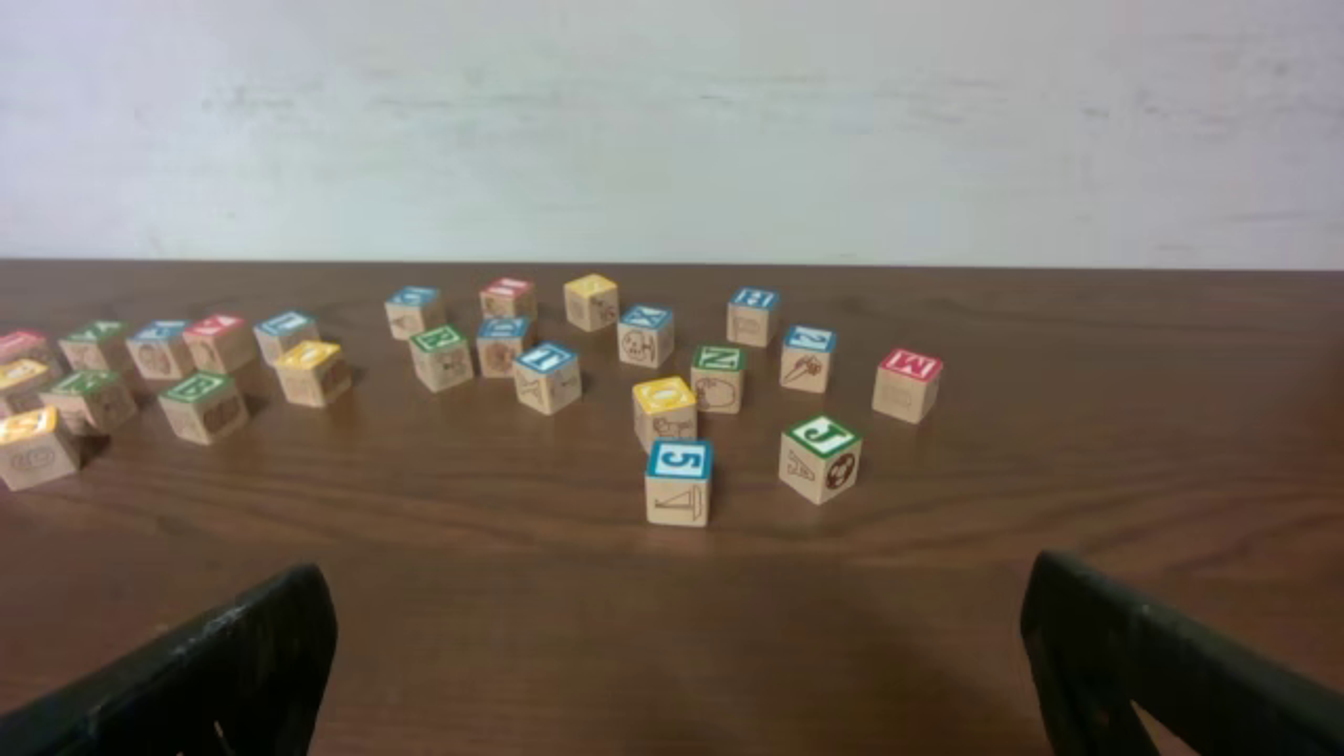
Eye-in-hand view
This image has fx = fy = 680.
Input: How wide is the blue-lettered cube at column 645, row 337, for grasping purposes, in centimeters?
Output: Looks like 3.7 cm.
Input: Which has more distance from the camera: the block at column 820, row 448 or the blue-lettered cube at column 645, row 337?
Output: The blue-lettered cube, I'd say.
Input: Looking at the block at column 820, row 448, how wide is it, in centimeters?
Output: Probably around 3.9 cm.
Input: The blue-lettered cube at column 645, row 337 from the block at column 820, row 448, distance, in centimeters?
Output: Somewhere around 15.9 cm.
